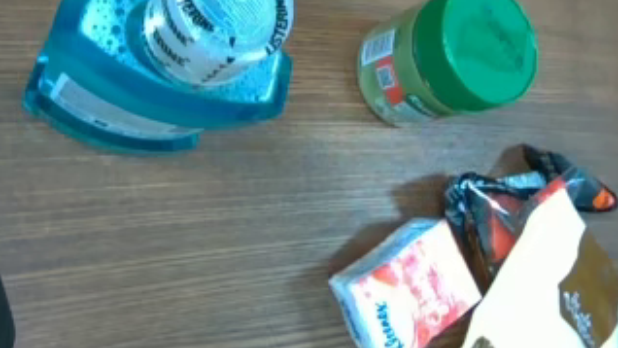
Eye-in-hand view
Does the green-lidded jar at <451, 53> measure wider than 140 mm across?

No

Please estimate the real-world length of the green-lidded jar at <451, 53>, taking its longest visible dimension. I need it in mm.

100 mm

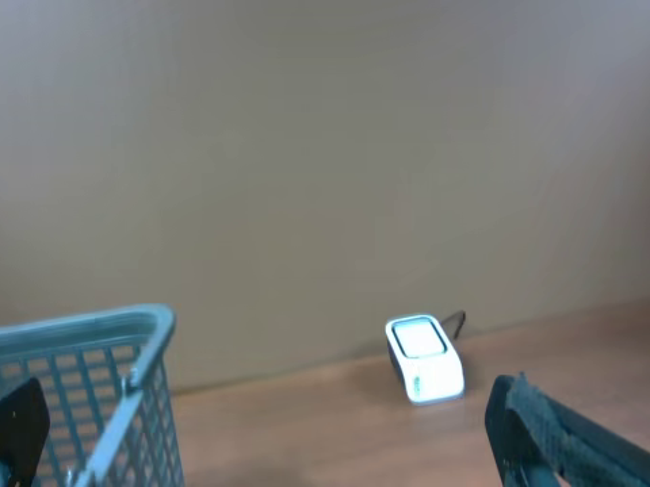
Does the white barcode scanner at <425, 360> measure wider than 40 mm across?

Yes

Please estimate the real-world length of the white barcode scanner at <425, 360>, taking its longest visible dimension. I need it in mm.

139 mm

